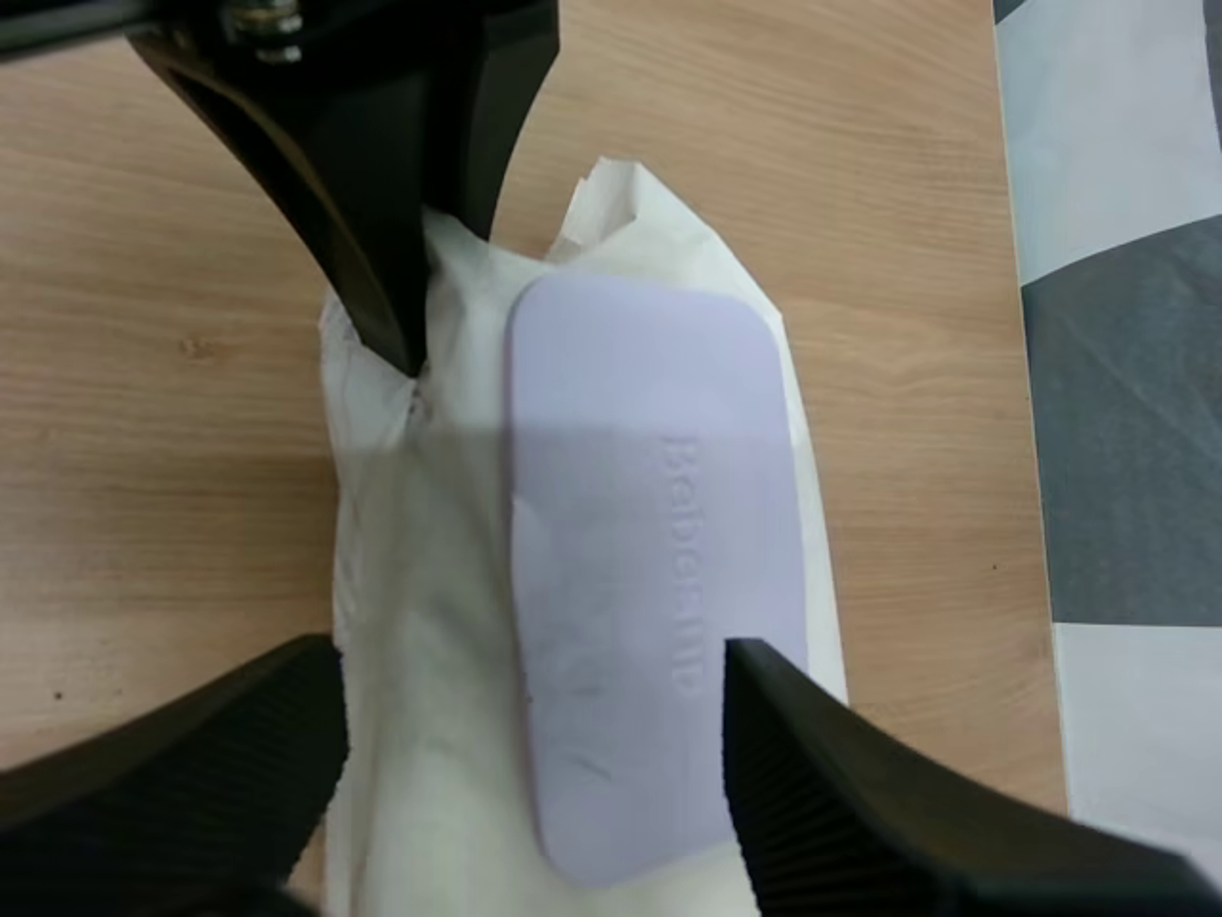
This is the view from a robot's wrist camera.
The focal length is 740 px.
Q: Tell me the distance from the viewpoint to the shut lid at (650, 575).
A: Approximately 14.4 centimeters
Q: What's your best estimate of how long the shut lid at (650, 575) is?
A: Approximately 11.5 centimeters
